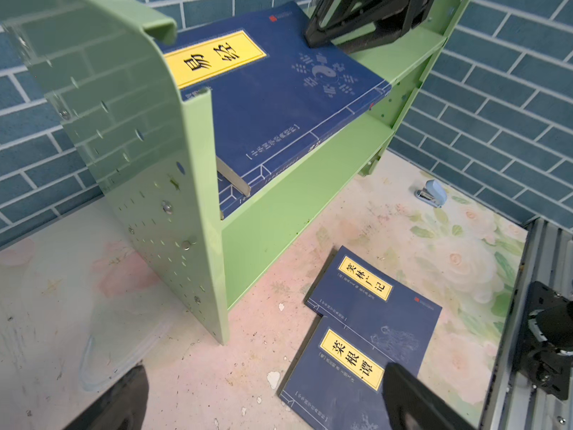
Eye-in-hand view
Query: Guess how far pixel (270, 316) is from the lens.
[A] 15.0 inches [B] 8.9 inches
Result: [A]
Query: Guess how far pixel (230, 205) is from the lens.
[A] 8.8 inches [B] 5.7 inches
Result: [B]
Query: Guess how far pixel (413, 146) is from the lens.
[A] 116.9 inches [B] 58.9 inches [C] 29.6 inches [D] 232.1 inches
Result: [C]
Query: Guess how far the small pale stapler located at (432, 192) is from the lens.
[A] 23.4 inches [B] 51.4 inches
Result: [A]
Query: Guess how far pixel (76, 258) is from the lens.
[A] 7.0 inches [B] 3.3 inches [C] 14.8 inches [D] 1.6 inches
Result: [C]
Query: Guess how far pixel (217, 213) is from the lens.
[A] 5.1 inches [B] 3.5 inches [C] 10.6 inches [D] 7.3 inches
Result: [A]
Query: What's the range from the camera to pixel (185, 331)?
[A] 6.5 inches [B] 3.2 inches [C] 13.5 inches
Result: [C]
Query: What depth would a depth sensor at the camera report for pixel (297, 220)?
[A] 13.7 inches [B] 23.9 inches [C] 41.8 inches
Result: [A]
